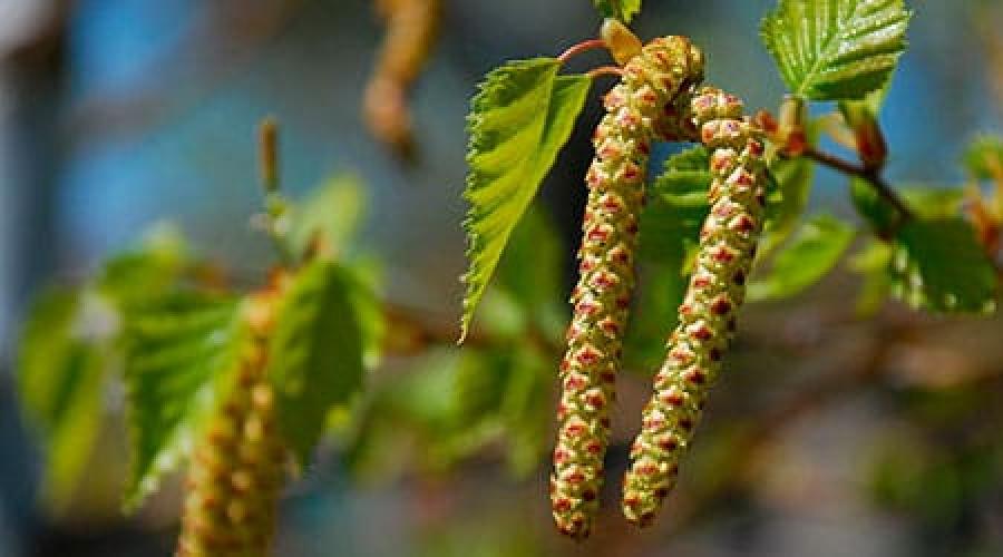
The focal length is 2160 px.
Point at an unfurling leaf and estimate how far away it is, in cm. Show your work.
Pixel: (512, 156)
Edges: (460, 336), (545, 58)
Apparent size = √((545 - 460)² + (336 - 58)²) = 291 px
Actual size ≈ 2.9 cm
Distance = focal length × actual size / apparent size = 2160 × 2.9 / 291 = 21.5 cm
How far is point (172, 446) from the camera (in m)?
0.280
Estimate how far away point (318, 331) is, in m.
0.283
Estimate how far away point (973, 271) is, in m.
0.257
